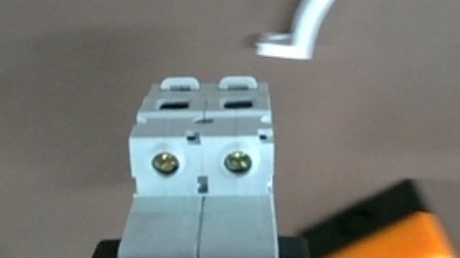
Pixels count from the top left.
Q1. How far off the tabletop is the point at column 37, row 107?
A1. Roughly 0.0 cm.

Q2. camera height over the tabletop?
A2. Roughly 29.3 cm.

